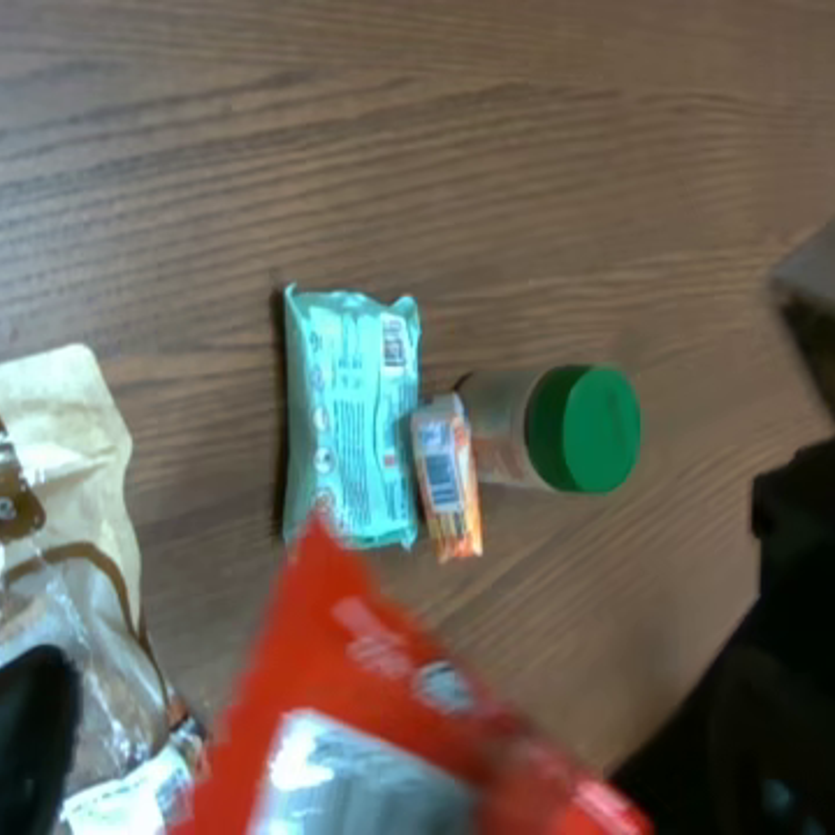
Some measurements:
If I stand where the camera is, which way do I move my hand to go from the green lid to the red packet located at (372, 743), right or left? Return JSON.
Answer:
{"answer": "left"}
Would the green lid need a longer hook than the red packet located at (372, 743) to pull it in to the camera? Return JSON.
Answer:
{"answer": "yes"}
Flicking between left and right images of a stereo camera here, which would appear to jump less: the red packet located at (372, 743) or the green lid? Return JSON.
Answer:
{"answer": "the green lid"}
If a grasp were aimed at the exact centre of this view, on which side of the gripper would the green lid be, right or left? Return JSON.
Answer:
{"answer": "right"}
